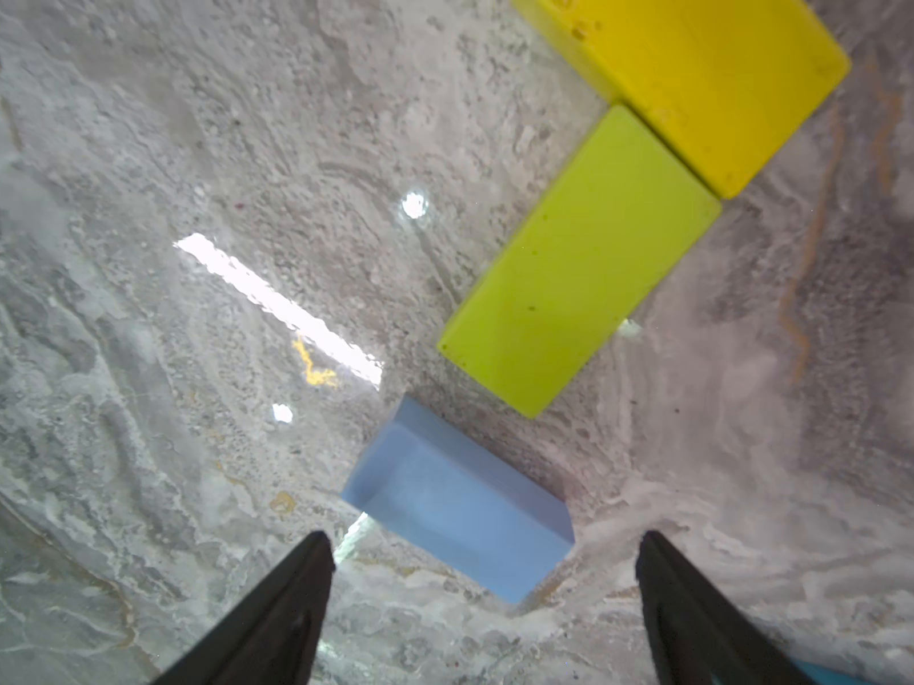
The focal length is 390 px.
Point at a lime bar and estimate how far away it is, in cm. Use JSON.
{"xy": [625, 210], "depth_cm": 7.8}
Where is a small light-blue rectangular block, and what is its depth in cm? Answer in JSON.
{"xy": [439, 491], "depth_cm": 10.2}
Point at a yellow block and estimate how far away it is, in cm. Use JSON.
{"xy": [725, 69], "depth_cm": 7.1}
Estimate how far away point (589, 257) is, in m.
0.08
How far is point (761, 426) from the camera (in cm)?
11.0
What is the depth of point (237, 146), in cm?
9.1
